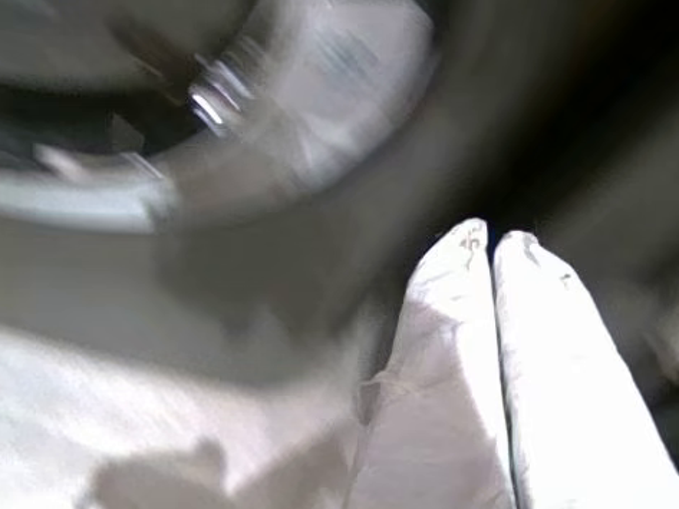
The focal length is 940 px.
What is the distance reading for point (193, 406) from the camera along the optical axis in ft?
3.06

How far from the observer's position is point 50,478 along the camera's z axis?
0.88 m

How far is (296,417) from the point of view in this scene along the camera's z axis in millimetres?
951

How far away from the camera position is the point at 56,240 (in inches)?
27.65

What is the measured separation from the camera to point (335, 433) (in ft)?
3.11

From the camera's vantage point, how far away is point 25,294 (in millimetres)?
814

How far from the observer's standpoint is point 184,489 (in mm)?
901

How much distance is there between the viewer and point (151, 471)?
901mm
